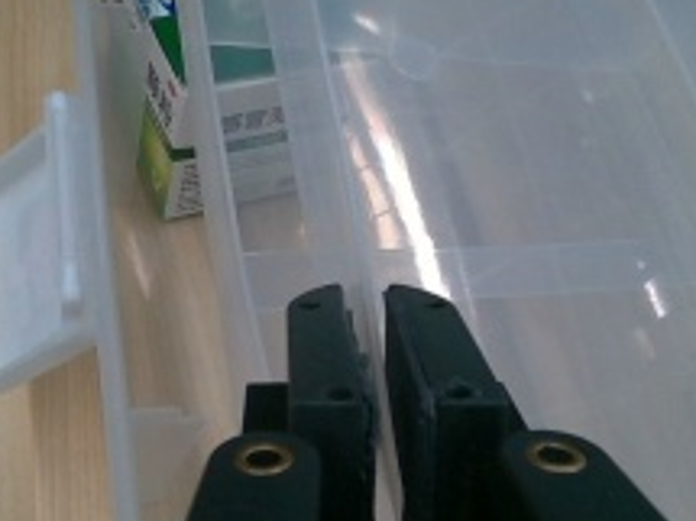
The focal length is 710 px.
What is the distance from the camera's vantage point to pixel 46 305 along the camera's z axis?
0.18 metres

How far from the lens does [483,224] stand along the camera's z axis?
0.686ft

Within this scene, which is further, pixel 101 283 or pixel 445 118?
pixel 445 118

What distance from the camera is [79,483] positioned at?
22.8 cm

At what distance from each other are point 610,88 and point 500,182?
6.0cm

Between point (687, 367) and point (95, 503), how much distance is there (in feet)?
0.63

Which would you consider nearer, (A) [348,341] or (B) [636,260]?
(A) [348,341]

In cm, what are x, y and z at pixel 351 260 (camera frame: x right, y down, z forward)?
(0.0, 0.0, 13.1)

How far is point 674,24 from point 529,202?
3.88 inches

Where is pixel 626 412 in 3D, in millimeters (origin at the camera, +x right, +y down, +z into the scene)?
(78, 43, 200)

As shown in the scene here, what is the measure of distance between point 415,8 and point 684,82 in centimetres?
9.7

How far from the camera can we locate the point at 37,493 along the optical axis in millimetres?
222

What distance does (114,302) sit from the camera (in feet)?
0.55

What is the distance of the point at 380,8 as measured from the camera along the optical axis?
23.0 cm

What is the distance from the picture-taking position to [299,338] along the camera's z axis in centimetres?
9.4

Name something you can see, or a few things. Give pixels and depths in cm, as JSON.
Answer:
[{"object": "white latch", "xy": [17, 273], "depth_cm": 19.3}]

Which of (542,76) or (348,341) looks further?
(542,76)

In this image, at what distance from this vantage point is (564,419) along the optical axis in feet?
0.64
